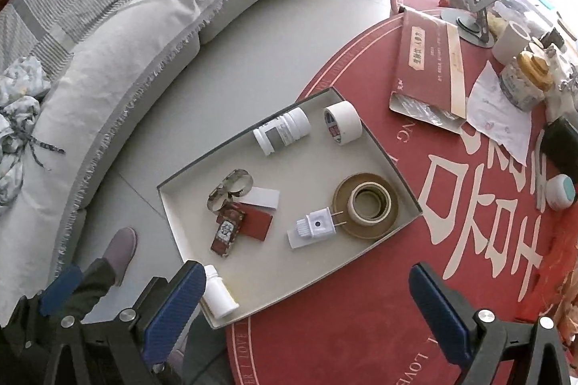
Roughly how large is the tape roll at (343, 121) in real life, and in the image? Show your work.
Actual size: about 5.0 cm
Edge pixels: (335, 104), (351, 141)
Apparent size = sqrt((351 - 335)^2 + (141 - 104)^2) = 40 px
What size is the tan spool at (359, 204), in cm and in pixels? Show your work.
Actual size: about 8.3 cm
Edge pixels: (332, 199), (398, 212)
Apparent size = sqrt((398 - 332)^2 + (212 - 199)^2) = 67 px
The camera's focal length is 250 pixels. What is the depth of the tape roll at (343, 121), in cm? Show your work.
Depth = focal length * actual size / apparent size = 250 * 5.0 / 40 = 31.2 cm
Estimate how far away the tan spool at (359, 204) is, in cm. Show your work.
Depth = focal length * actual size / apparent size = 250 * 8.3 / 67 = 31.0 cm
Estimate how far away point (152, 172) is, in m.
0.832
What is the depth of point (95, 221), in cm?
79.4
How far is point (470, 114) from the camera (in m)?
0.333
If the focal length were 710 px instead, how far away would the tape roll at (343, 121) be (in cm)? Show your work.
Depth = focal length * actual size / apparent size = 710 * 5.0 / 40 = 88.8 cm
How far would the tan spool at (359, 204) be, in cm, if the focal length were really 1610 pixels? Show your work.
Depth = focal length * actual size / apparent size = 1610 * 8.3 / 67 = 199.4 cm
